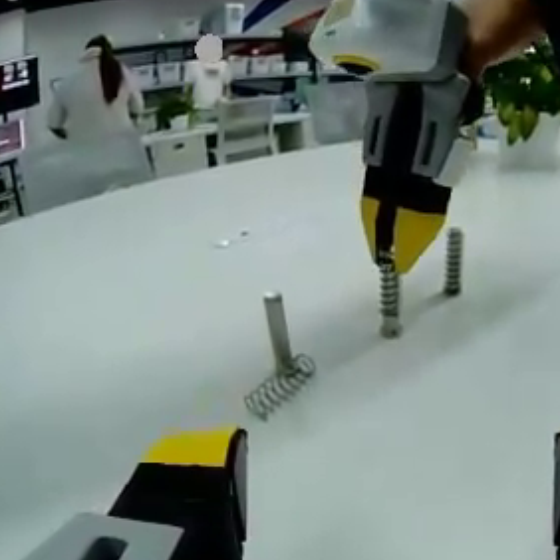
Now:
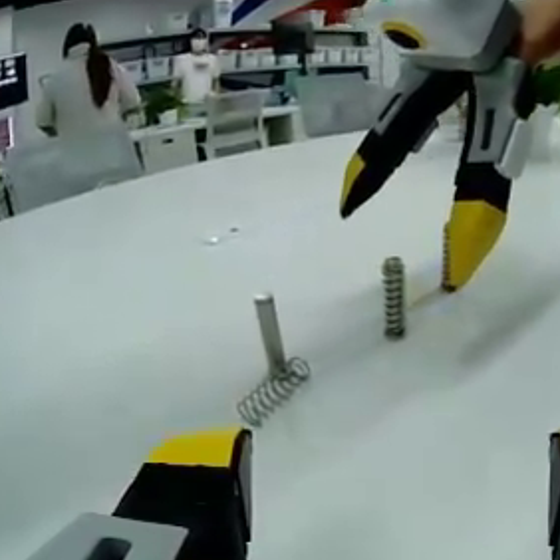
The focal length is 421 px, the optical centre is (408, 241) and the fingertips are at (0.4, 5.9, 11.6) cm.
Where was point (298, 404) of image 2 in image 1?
[304, 400]
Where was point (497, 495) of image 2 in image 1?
[498, 490]
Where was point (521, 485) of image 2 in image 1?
[522, 481]
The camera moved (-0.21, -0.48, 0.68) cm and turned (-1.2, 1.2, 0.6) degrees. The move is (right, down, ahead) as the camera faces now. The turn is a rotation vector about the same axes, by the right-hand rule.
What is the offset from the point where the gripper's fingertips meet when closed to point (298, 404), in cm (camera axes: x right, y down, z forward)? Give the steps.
Same point in image 1: (304, 400)
Lens distortion: too large to triangulate
Depth by eye ~ 22.5 cm
Right of the camera ~ -6.3 cm
Down from the camera ~ 9.4 cm
From the fingertips = (right, down, depth) - fingertips = (-6.3, 9.4, 22.5) - (0.4, 5.9, 11.6) = (-6.7, 3.5, 10.9) cm
Would closing now pinch that exact spot? no
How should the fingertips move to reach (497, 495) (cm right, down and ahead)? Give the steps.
Same point in image 1: (498, 490)
Lens distortion: too large to triangulate
Depth by eye ~ 16.4 cm
Right of the camera ~ 4.1 cm
Down from the camera ~ 11.6 cm
From the fingertips = (right, down, depth) - fingertips = (4.1, 11.6, 16.4) - (0.4, 5.9, 11.6) = (3.7, 5.7, 4.8) cm
Would closing now pinch that exact spot? no
